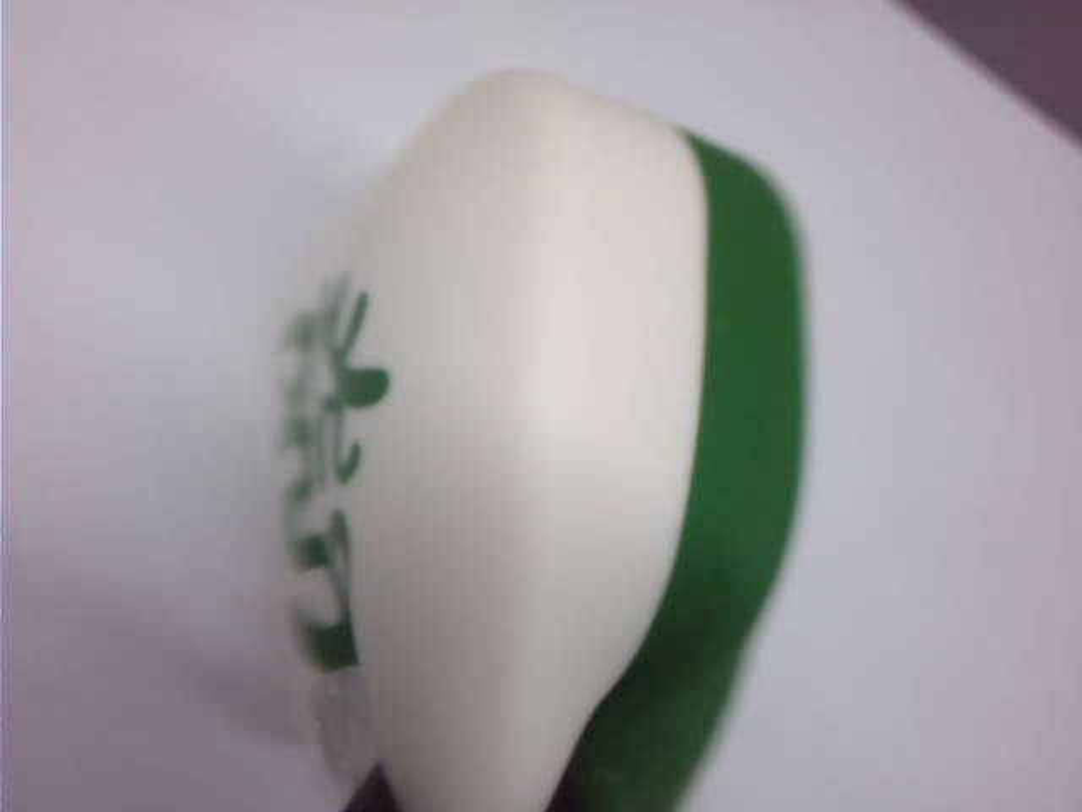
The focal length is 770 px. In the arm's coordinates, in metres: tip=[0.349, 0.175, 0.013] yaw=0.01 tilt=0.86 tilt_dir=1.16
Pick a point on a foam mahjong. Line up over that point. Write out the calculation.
Foam mahjong: at (541, 423)
Where the gripper would land: (375, 652)
Gap right in the picture ~ -0.005 m (as if seen from straight overhead; perspective puts the point's pixel right of the landing spot)
Gap up in the picture ~ 0.030 m
Picture right, in the arm's axes = (cos(yaw), sin(yaw)) = (cos(0.01), sin(0.01)) = (1.000, 0.010)
Picture up, in the arm's axes = (-sin(yaw), cos(yaw)) = (-0.010, 1.000)
Move = gap right * picture right + gap up * picture up = -0.005 * (1.000, 0.010) + 0.030 * (-0.010, 1.000) = (-0.005, 0.030) m
New position = tip + move = (0.349, 0.175) + (-0.005, 0.030) = (0.344, 0.205) m
Length of the move = sqrt((-0.005)**2 + 0.030**2) = 0.030 m
Lined up to begin with (within 0.02 m)? 0.030 >= 0.02, so no
